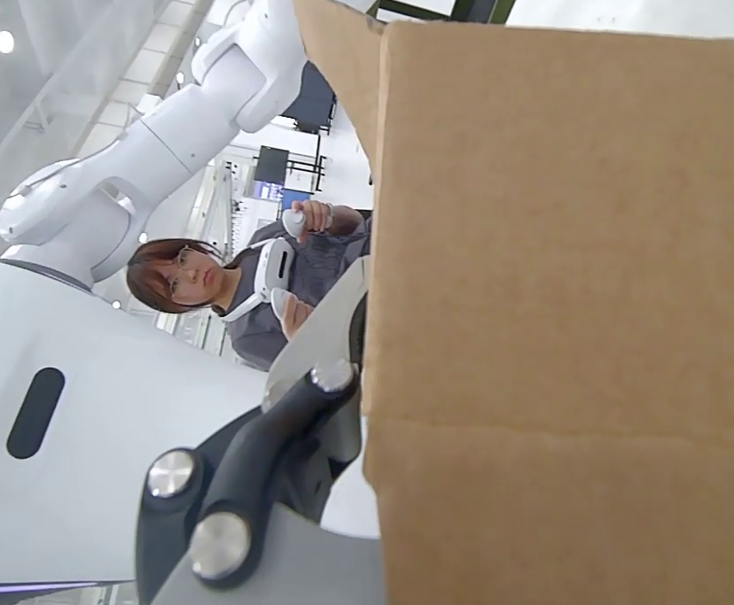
Q: Depth to the surface at (57,34), please.
A: It's roughly 457.2 cm from the lens.
Q: Need depth of the surface at (565,471) from the camera.
A: The camera is 5.1 cm from the surface at (565,471).
Q: Say the depth of the surface at (120,377).
A: 38.9 cm from the camera.
Q: What distance separates the surface at (533,243) from the camera?
A: Approximately 6.1 cm.
Q: I want the one farther from the camera, the surface at (693,165) or the surface at (240,311).
A: It would be the surface at (240,311).
